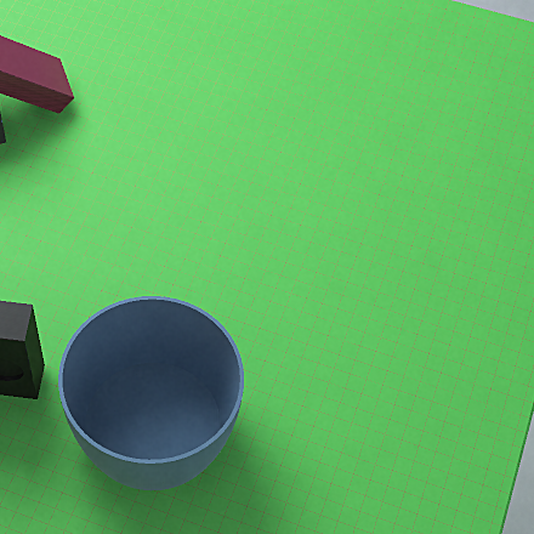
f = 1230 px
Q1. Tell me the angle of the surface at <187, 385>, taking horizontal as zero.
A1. 0 deg

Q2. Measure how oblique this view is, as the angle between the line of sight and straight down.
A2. 31 deg

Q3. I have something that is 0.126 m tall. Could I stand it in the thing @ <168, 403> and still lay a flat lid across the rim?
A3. no

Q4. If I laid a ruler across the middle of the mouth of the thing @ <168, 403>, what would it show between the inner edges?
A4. 0.115 m

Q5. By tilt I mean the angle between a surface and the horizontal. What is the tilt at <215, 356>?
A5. 82 deg

